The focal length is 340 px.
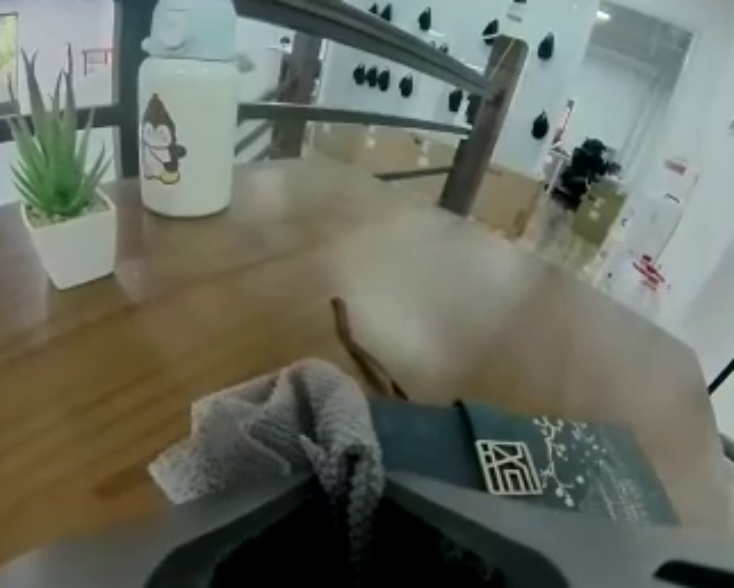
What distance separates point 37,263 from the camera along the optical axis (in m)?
0.172

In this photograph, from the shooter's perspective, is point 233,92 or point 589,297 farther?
point 589,297

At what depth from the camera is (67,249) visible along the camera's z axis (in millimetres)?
151

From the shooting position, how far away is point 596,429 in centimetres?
16.3

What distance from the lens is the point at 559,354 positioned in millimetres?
240

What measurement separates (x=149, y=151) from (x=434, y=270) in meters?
0.257

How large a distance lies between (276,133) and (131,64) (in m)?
2.149

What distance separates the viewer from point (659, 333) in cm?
32.6

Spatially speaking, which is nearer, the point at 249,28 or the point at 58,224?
the point at 58,224

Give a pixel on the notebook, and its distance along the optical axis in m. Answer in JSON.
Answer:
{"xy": [559, 466], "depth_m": 0.137}

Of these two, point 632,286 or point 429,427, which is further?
point 632,286

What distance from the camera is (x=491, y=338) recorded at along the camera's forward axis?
9.25 inches

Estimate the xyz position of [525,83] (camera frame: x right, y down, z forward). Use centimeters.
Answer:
(154.7, -203.3, 290.1)

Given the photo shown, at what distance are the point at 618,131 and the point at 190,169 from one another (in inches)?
199.84

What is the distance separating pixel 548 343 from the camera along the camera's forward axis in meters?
0.250

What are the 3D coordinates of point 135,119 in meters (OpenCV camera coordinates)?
(-0.323, -0.252, 0.396)

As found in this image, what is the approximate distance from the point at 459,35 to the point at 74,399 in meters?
4.176

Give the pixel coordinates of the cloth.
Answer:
[263,427]

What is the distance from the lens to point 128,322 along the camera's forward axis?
0.526ft
